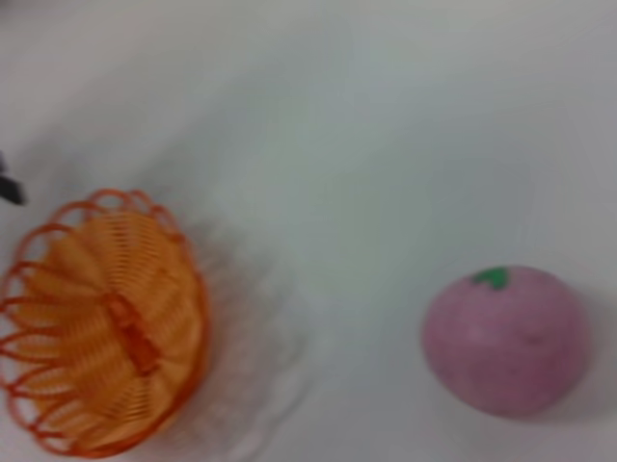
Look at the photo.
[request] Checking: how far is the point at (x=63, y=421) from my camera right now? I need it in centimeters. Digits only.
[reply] 30.5
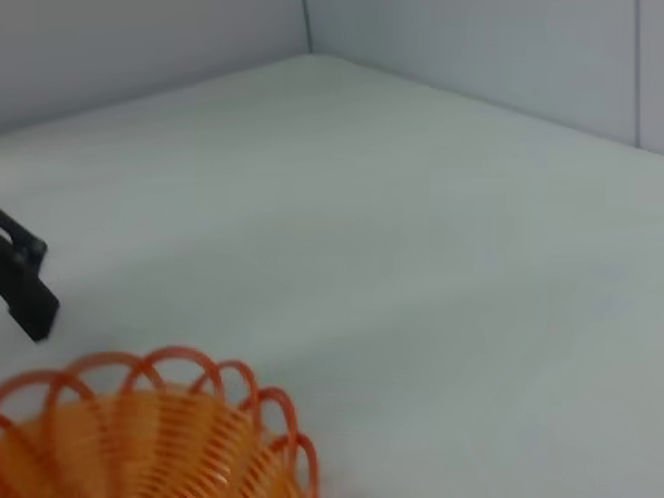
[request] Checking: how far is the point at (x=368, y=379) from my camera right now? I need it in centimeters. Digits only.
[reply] 44.2
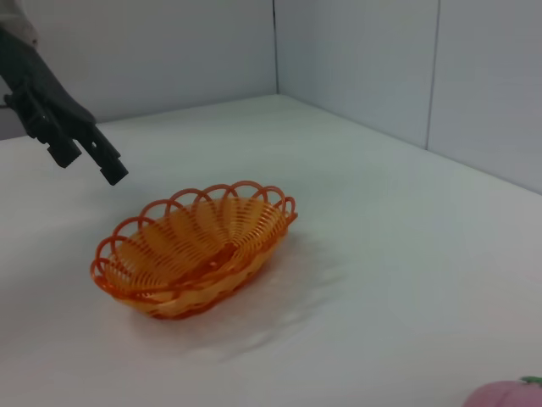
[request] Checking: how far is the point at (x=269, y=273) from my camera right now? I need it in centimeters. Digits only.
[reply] 39.9
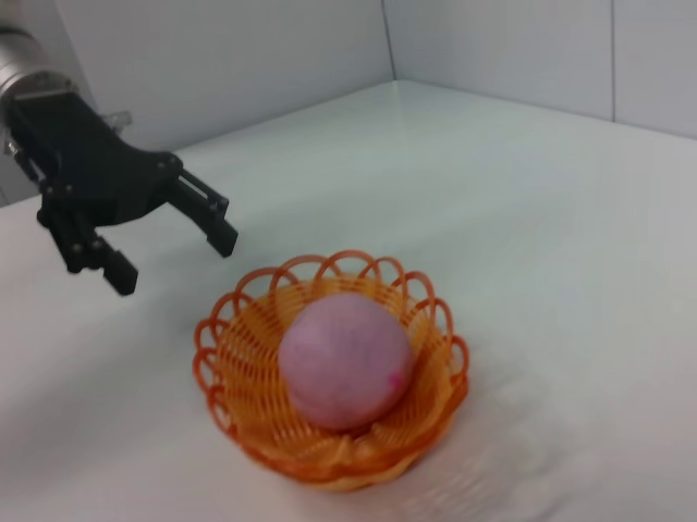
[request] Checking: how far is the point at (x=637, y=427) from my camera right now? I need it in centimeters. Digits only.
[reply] 28.1
